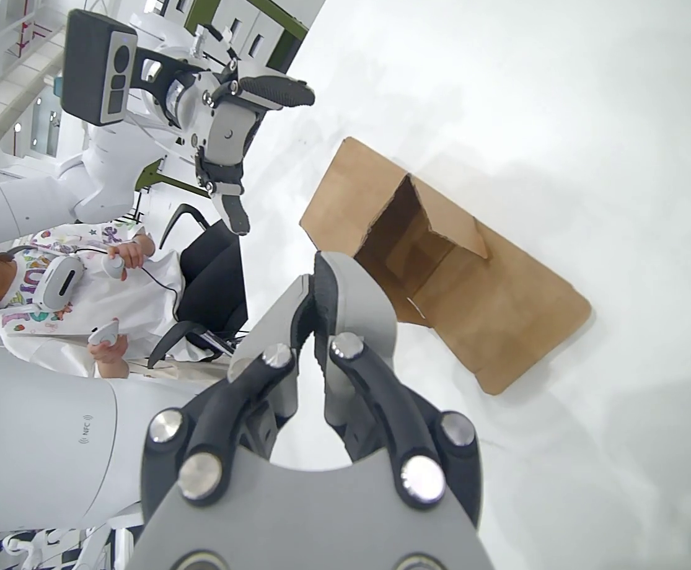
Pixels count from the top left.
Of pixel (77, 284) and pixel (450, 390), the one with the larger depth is pixel (77, 284).
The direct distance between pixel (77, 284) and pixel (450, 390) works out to 38 in.
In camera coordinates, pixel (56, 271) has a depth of 27 in.
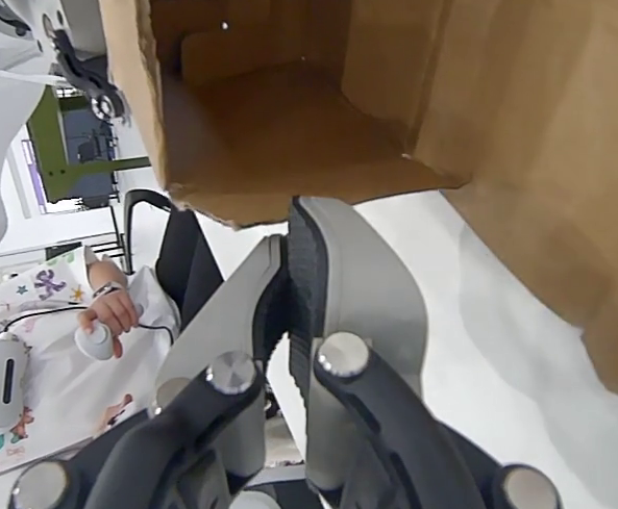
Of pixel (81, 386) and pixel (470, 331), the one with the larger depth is pixel (81, 386).
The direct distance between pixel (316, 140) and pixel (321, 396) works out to 4 in.
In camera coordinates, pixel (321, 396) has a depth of 3 in.
